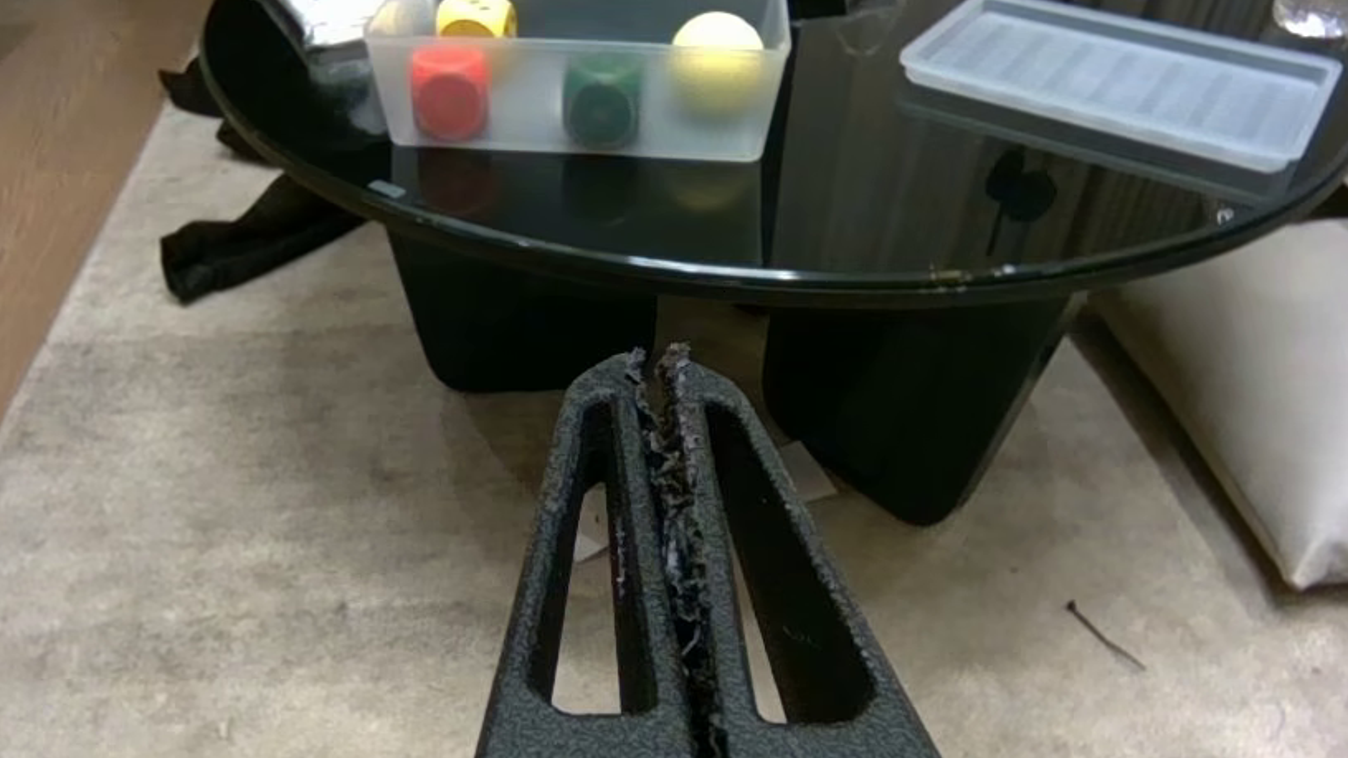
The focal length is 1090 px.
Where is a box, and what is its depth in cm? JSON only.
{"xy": [512, 94], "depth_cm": 66.7}
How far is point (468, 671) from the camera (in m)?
0.89
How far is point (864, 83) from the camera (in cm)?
76.7
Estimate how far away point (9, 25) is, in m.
2.02
